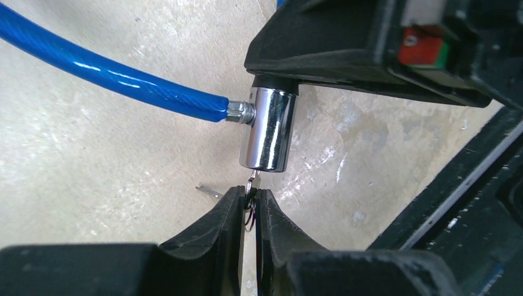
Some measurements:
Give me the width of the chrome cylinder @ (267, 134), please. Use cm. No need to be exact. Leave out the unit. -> 2
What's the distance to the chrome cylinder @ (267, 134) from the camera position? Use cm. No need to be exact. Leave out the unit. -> 13
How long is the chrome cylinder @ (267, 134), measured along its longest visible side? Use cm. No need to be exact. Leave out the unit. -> 4
